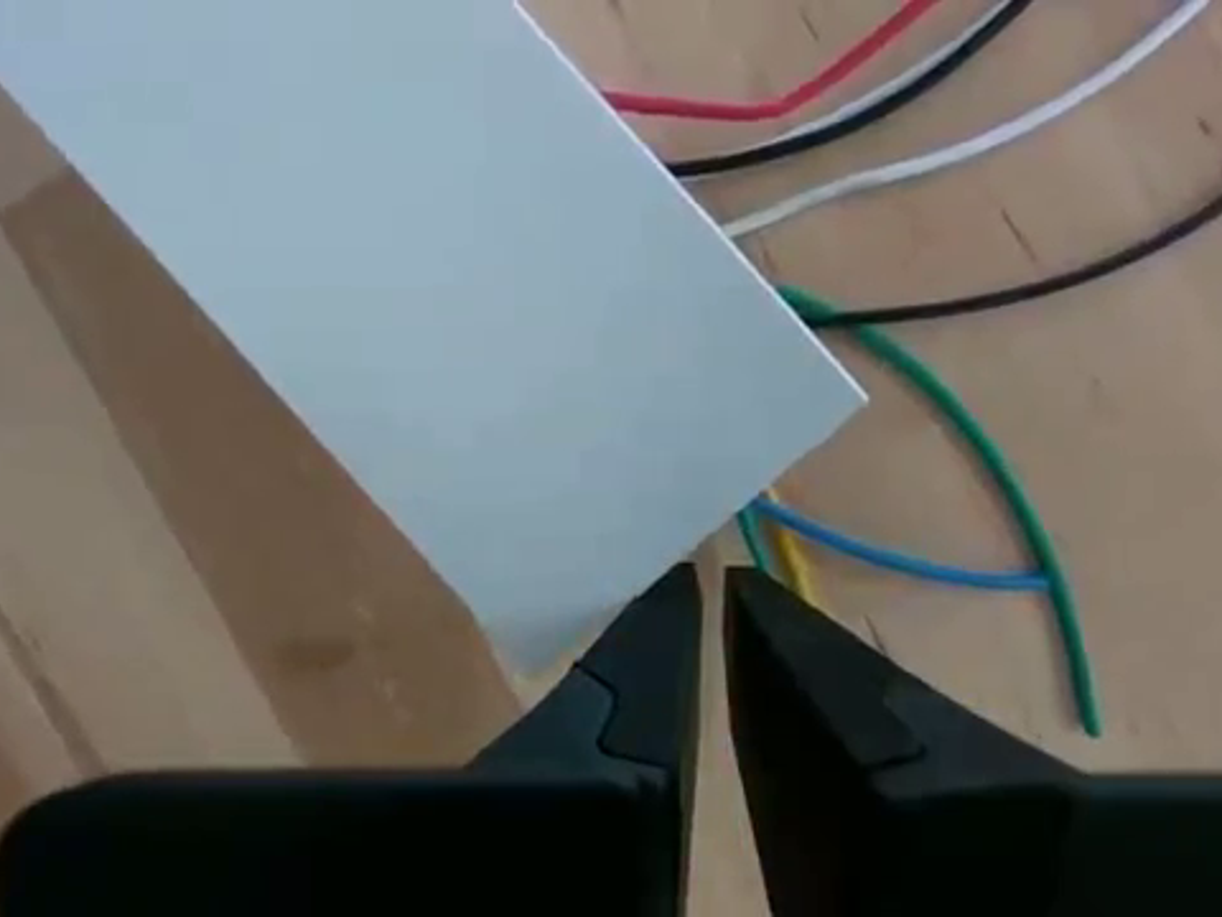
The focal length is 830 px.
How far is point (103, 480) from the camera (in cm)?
15.4
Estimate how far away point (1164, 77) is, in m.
0.127
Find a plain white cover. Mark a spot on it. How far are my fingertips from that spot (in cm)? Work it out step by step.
Where the fingertips would meet: pixel (719, 604), depth ≈ 10.9 cm
Plain white cover: pixel (395, 194), depth ≈ 9.9 cm
Ahead = object depth − fingertip depth = 9.9 − 10.9 = -1.0 cm
Right of the fingertips ≈ -4.0 cm
Down from the fingertips ≈ -5.1 cm
Total distance = √(ahead² + right² + down²) = √((-1.0)² + (-4.0)² + (-5.1)²) = 6.6 cm
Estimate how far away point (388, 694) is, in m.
0.153
